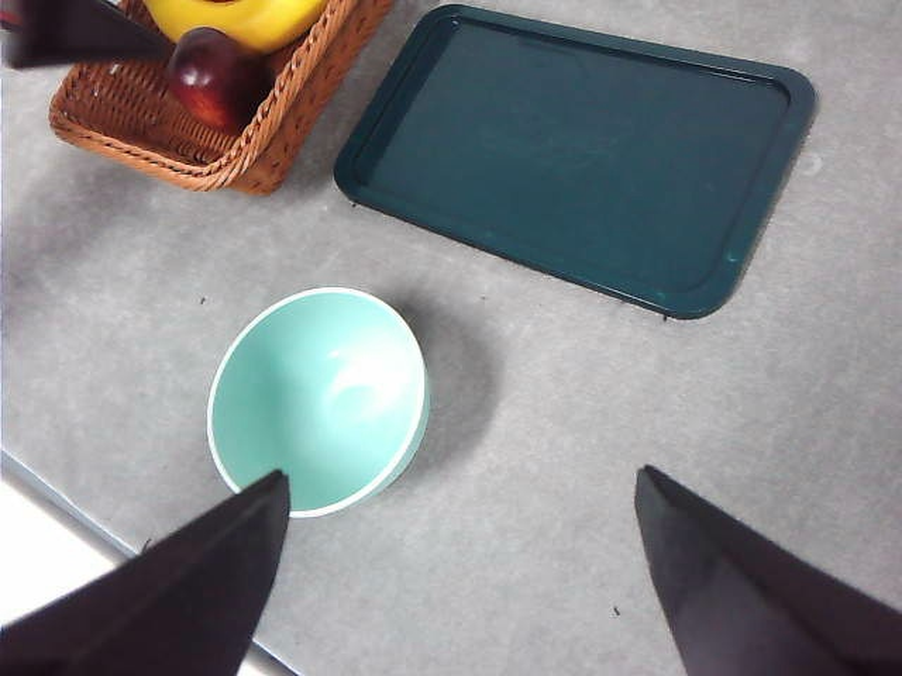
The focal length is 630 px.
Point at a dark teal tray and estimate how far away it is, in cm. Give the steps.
Position in the image: (578, 148)
Opposite edges: (389, 72), (771, 207)
Apparent size = √((771 - 389)² + (207 - 72)²) = 405 px
Physical size ≈ 26.8 cm
Depth = focal length × physical size / apparent size = 630 × 26.8 / 405 = 41.7 cm
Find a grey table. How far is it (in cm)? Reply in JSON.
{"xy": [564, 424], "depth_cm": 33.8}
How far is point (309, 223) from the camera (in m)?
0.43
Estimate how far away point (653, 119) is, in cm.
38.2
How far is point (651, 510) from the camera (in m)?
0.11
